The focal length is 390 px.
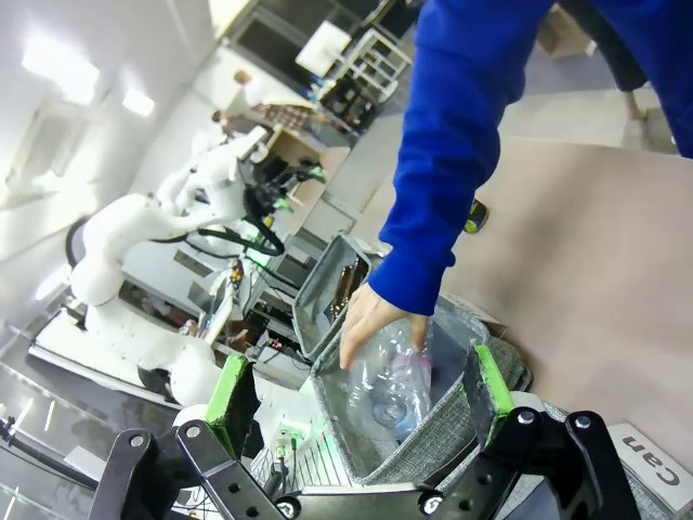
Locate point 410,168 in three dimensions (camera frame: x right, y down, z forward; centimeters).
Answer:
(6.5, -10.3, 39.3)

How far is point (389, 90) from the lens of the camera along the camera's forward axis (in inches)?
190.37

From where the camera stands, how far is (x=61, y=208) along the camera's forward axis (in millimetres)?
3152

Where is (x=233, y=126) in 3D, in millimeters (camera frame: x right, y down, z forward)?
(-1454, -1816, 4668)

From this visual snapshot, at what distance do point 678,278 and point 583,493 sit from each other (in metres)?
0.348

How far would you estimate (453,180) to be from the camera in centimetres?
38.3

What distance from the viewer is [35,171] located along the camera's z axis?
2.478 metres

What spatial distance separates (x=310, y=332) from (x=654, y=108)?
1.737 meters

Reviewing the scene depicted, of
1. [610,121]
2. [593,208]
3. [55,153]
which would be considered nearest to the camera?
[593,208]

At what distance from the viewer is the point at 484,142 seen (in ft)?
1.241

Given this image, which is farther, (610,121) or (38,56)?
(38,56)

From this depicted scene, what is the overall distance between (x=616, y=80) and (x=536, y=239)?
1.227 meters

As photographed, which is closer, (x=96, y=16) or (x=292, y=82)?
(x=96, y=16)

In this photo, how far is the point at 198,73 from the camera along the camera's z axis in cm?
457.0

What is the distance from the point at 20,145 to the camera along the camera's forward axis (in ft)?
6.900

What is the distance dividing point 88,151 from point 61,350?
1922mm

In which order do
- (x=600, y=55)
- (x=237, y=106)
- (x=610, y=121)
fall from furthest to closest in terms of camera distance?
(x=237, y=106) > (x=600, y=55) > (x=610, y=121)

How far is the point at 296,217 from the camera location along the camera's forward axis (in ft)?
7.250

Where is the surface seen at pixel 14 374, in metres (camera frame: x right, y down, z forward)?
(-2.674, 0.849, 2.265)

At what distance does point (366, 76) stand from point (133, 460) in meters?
5.385

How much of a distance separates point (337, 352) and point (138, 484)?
22.05 inches

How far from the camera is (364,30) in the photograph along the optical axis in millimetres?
4874

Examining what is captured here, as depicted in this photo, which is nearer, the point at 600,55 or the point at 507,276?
the point at 507,276
